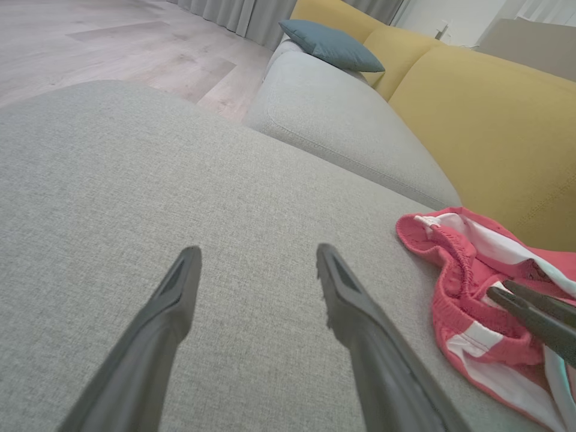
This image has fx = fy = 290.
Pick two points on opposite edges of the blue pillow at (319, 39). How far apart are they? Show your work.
Real span ≈ 65.5 cm
Opposite edges: (280, 21), (385, 71)
Span in pixels = sqrt((385 - 280)^2 + (71 - 21)^2) = 116 px
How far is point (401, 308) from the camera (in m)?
0.244
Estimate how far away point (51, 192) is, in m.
0.204
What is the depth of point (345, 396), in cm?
17.8
